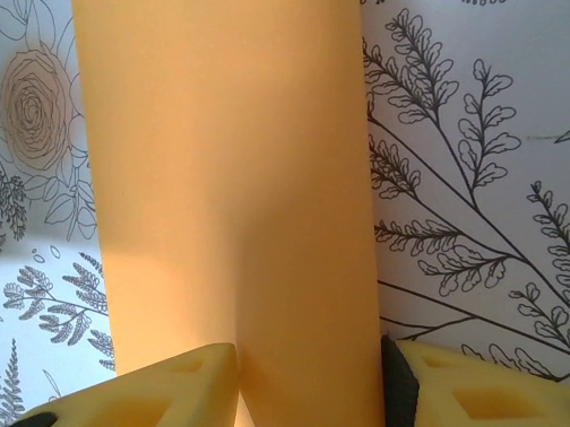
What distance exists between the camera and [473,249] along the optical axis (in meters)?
0.082

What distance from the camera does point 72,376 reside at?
0.511 feet

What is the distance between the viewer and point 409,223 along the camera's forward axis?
0.287 ft

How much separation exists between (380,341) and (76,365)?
0.369ft

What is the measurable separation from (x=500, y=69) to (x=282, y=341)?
0.226ft

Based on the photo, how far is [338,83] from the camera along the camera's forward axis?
0.083 m

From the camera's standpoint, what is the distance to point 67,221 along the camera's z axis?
14.5 centimetres

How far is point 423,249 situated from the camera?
3.42 inches

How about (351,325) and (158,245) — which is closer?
(351,325)

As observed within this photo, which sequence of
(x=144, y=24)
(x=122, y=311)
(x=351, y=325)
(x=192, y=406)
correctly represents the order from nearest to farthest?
(x=192, y=406) → (x=351, y=325) → (x=144, y=24) → (x=122, y=311)

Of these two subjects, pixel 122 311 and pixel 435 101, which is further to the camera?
pixel 122 311

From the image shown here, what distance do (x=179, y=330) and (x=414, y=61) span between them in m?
0.088

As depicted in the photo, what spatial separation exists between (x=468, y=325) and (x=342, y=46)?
5.9 cm

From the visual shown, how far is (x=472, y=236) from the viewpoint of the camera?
82mm

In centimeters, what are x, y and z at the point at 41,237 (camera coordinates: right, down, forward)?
(-8.3, 0.8, 15.3)

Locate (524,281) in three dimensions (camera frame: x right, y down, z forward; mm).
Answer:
(43, 12, 78)

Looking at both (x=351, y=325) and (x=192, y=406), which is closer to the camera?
(x=192, y=406)

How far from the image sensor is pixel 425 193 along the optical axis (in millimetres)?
85

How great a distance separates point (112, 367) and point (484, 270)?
0.118 meters

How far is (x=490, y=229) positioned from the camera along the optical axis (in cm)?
8.0

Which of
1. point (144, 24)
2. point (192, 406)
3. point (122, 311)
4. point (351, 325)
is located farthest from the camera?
point (122, 311)

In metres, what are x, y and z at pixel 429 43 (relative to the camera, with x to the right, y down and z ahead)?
(0.027, -0.032, 0.080)

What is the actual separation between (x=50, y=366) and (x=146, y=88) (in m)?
0.110
